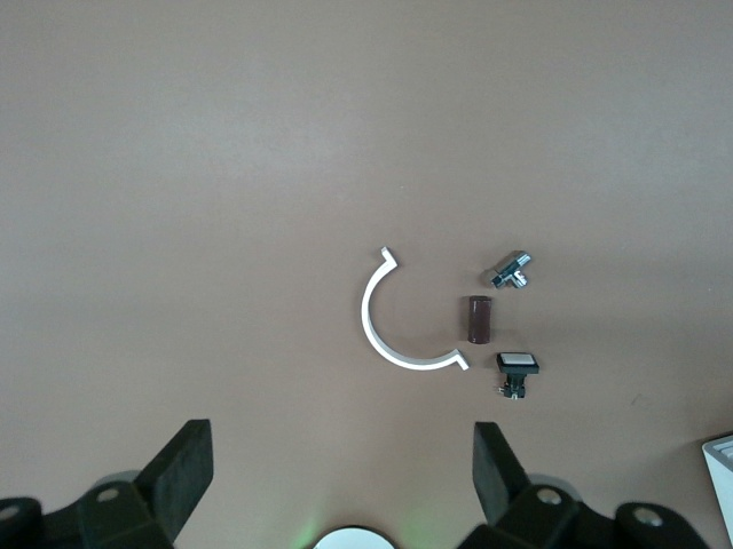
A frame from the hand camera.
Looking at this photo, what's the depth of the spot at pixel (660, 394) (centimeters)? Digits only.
61.3
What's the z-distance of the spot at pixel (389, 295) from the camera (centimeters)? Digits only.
61.7
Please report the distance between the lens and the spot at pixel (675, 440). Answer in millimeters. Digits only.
624
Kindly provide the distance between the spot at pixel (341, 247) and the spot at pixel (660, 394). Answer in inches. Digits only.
19.2
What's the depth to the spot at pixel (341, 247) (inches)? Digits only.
24.0
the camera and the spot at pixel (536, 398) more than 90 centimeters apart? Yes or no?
no
